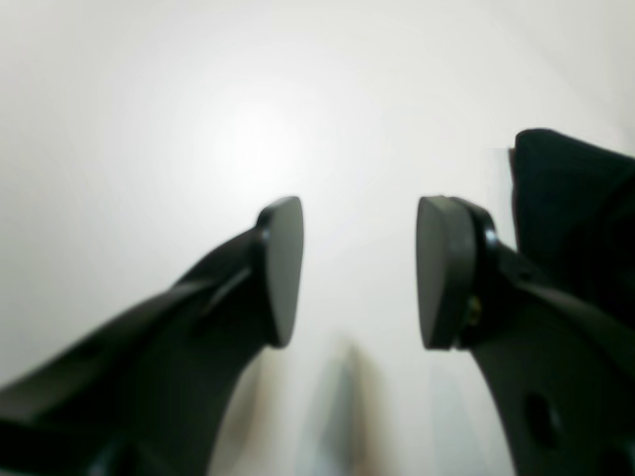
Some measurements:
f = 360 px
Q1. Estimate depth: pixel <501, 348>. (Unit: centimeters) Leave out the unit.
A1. 8

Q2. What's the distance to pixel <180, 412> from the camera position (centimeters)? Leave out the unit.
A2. 7

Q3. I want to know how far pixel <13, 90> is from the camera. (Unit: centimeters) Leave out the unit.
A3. 18

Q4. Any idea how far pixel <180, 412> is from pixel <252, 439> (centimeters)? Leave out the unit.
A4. 10

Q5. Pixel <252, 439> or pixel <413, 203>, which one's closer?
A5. pixel <252, 439>

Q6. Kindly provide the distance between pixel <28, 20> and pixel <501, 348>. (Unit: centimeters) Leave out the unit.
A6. 25

